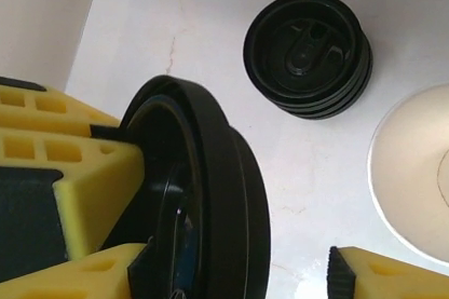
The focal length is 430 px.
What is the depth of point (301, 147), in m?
0.369
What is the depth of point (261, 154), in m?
0.392
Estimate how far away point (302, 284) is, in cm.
34.7
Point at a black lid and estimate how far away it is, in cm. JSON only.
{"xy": [307, 46], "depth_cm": 33.0}
